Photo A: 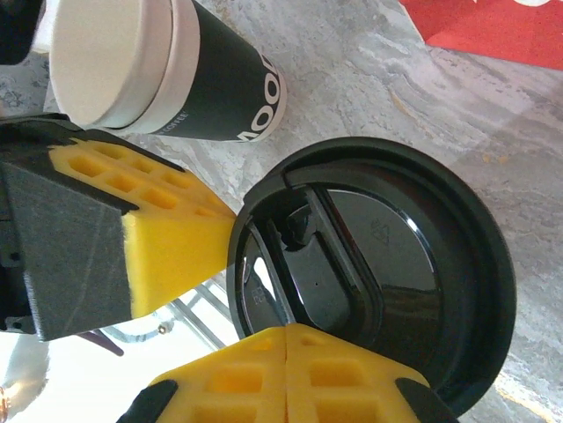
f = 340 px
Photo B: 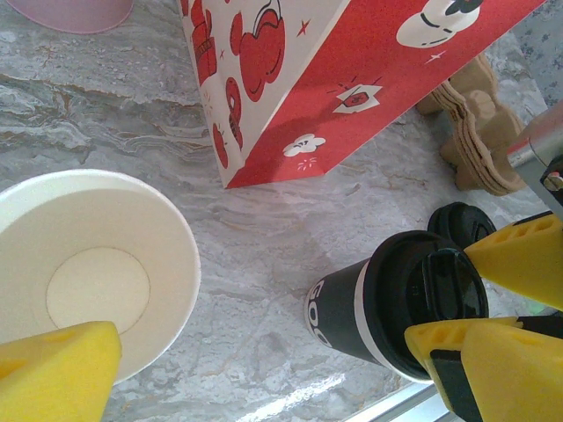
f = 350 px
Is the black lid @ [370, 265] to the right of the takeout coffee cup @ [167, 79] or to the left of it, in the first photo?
Right
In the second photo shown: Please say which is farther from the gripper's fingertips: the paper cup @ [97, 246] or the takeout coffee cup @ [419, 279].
The paper cup
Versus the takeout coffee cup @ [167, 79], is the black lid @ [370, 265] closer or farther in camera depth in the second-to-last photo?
Closer
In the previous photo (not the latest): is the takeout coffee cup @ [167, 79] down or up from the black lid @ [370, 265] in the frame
Up
